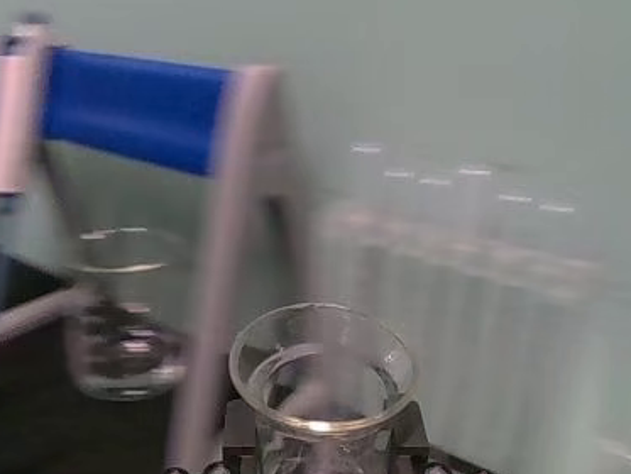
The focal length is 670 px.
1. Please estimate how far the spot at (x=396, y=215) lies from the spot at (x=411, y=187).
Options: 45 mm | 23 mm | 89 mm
23 mm
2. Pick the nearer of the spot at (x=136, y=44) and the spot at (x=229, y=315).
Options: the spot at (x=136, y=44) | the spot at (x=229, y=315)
the spot at (x=229, y=315)
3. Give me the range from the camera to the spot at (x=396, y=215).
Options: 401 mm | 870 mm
401 mm
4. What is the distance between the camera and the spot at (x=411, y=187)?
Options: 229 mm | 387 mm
387 mm
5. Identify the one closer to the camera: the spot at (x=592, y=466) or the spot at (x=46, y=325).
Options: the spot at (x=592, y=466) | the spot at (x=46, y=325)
the spot at (x=592, y=466)
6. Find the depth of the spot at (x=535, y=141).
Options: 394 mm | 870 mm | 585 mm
394 mm
